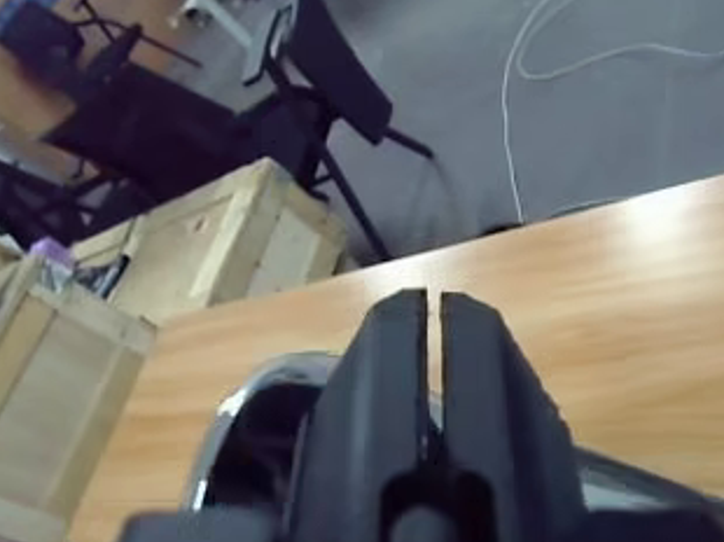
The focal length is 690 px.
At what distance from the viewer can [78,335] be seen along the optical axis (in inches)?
46.35

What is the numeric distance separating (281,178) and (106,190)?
3.826 ft

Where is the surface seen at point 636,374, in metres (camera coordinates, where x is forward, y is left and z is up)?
(0.457, -0.188, -0.071)

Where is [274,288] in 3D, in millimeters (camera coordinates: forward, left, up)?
(1490, 184, -39)

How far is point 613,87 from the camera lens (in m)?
1.899

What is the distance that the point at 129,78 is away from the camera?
160.3 cm

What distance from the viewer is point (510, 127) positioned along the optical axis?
2107 mm

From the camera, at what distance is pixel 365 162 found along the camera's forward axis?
8.443 ft

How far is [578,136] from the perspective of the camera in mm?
1875

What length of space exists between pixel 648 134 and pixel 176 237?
116.0 centimetres

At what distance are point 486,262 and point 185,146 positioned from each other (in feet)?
4.203

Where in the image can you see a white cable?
(673,47)

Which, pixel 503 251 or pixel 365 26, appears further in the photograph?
pixel 365 26

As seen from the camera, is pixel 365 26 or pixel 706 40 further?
pixel 365 26

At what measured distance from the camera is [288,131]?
1779mm

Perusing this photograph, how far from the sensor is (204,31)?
457.7cm

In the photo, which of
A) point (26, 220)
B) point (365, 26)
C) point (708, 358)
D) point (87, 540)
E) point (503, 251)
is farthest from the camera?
point (365, 26)

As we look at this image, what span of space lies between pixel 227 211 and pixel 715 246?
46.40 inches
